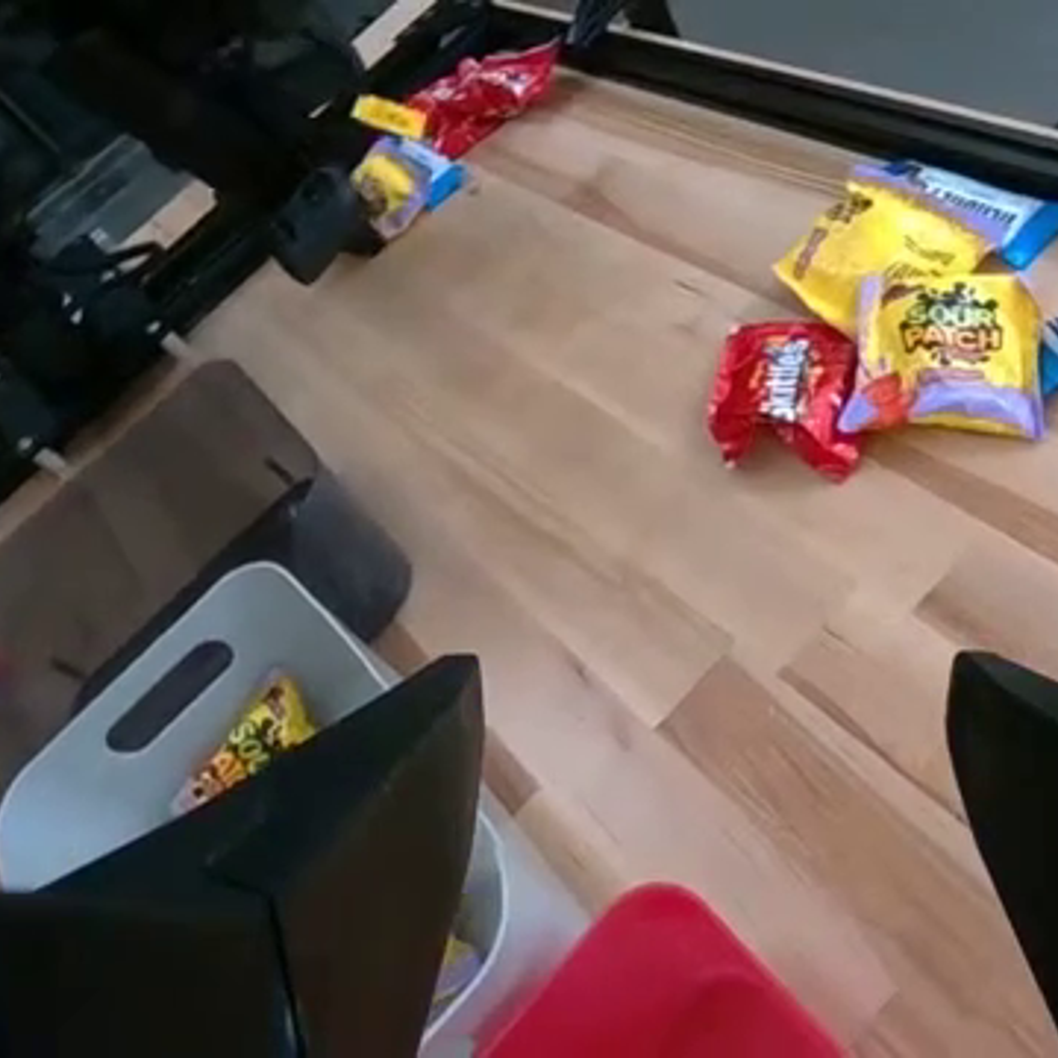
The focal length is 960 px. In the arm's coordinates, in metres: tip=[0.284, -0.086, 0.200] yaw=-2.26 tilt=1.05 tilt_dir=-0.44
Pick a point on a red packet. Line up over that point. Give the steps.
Red packet: at (780, 386)
Where the gripper would land: (981, 1009)
Offset right in the image ≈ -0.028 m
Offset up in the image ≈ 0.229 m
Image right, in the arm's axes = (cos(yaw), sin(yaw)) = (cos(-2.26), sin(-2.26)) = (-0.636, -0.772)
Image up, in the arm's axes = (-sin(yaw), cos(yaw)) = (0.772, -0.636)
Move = offset right × image right + offset up × image up = -0.028 × (-0.636, -0.772) + 0.229 × (0.772, -0.636) = (0.195, -0.124) m
Goal = tip + move = (0.284, -0.086) + (0.195, -0.124) = (0.479, -0.210) m
Distance to move = √(0.195² + (-0.124)²) = 0.231 m
Lined up before moving (within 0.02 m)? 0.231 ≥ 0.02, so no
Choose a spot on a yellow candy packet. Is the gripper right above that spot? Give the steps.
Yellow candy packet: at (950, 327)
Where the gripper would land: (981, 1009)
Offset right in the image ≈ 0.041 m, ignoring height (the point only appears left of the landing spot because of the viewpoint)
Offset up in the image ≈ 0.236 m
Image right, in the arm's axes = (cos(yaw), sin(yaw)) = (cos(-2.26), sin(-2.26)) = (-0.636, -0.772)
Image up, in the arm's axes = (-sin(yaw), cos(yaw)) = (0.772, -0.636)
Move = offset right × image right + offset up × image up = 0.041 × (-0.636, -0.772) + 0.236 × (0.772, -0.636) = (0.156, -0.182) m
Goal = tip + move = (0.284, -0.086) + (0.156, -0.182) = (0.440, -0.268) m
Distance to move = √(0.156² + (-0.182)²) = 0.240 m
Lined up (within 0.02 m)? 0.240 ≥ 0.02, so no
